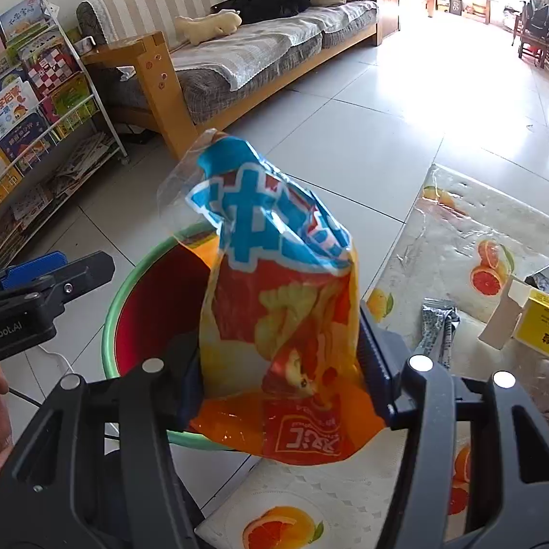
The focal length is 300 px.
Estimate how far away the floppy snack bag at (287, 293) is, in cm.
8.8
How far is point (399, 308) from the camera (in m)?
0.272
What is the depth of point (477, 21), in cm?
282.4
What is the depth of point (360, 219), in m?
0.903
